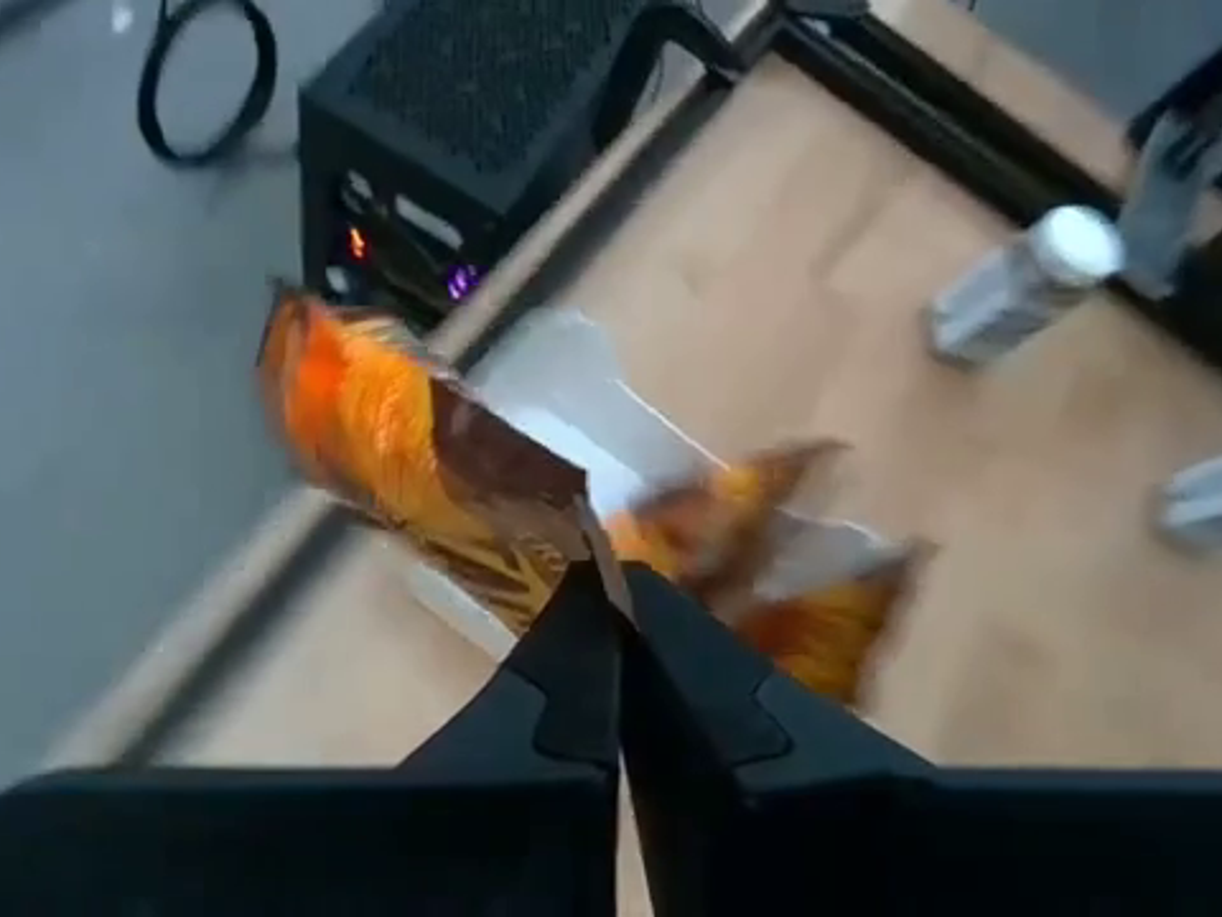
The white-topped jar at [1042, 271] — depth, in mm? Format: JSON
=> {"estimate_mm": 444}
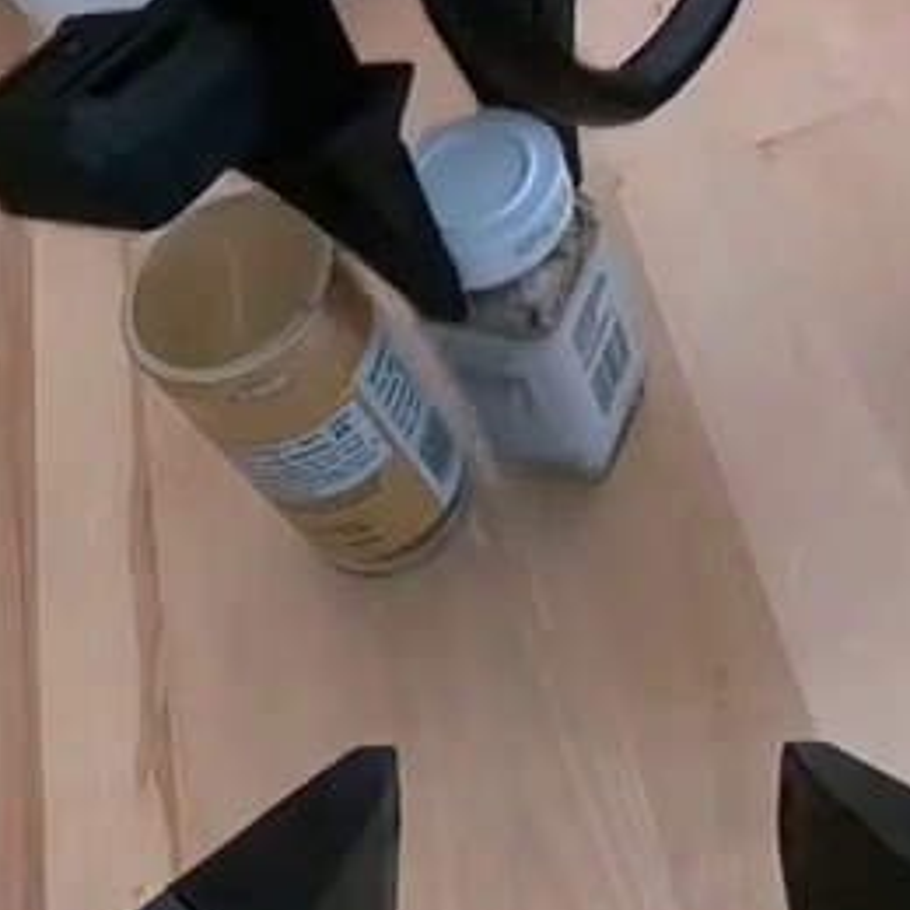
The white-lidded jar at [540, 355] — depth, in mm? Format: JSON
=> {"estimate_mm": 286}
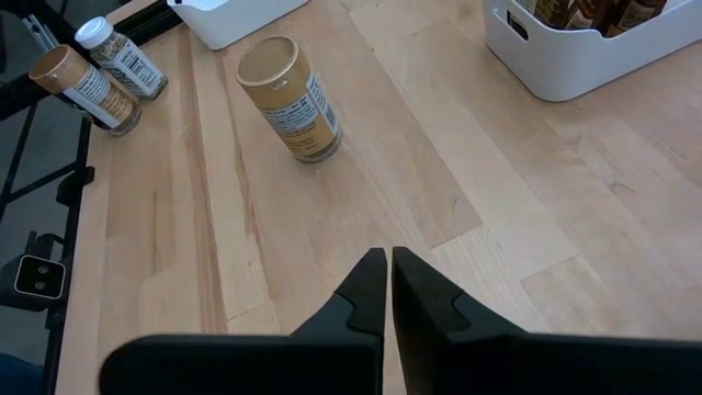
The white-lidded spice jar at [117, 55] — depth, in mm? Format: JSON
=> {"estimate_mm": 458}
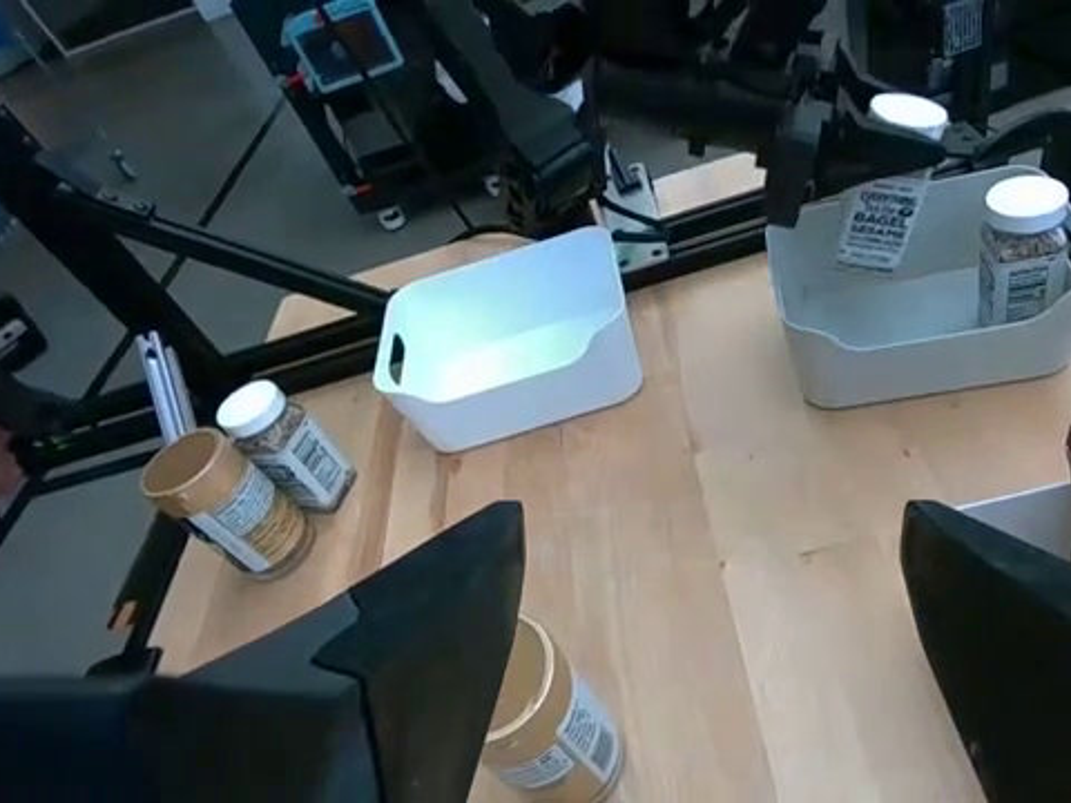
The white-lidded spice jar at [264, 420] — depth, in mm? Format: JSON
=> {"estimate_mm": 501}
